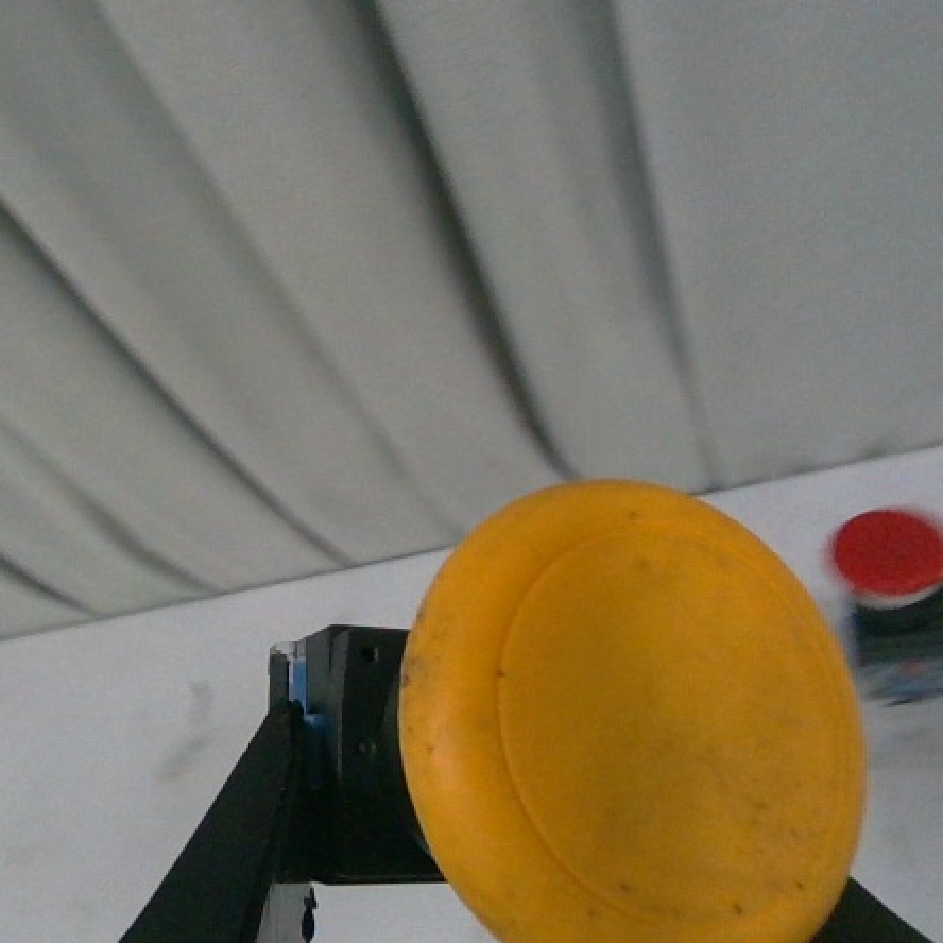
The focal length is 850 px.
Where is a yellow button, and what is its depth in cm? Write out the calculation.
Pixel: (633, 752)
Endpoints: (402, 743), (863, 743)
Size in the image = 863 − 402 = 461 px
Actual size ≈ 3.7 cm
Depth = focal length × actual size / size in the image = 850 × 3.7 / 461 = 6.8 cm
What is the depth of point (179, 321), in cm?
38.3
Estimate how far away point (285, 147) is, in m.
0.303
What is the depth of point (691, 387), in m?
0.375
